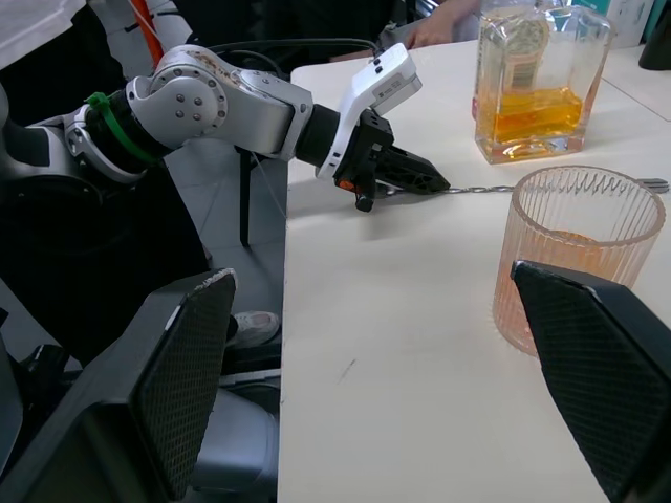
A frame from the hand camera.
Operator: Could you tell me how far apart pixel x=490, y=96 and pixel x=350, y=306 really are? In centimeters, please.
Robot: Around 24.3 centimeters.
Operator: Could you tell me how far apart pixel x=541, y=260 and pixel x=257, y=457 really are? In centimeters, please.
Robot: Around 37.2 centimeters.
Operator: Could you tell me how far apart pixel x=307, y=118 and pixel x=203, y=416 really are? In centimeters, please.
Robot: Around 27.2 centimeters.
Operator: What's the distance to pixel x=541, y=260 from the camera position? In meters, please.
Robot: Approximately 0.205 meters.
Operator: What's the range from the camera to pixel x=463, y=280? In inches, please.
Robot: It's roughly 11.9 inches from the lens.
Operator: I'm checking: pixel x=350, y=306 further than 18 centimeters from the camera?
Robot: Yes
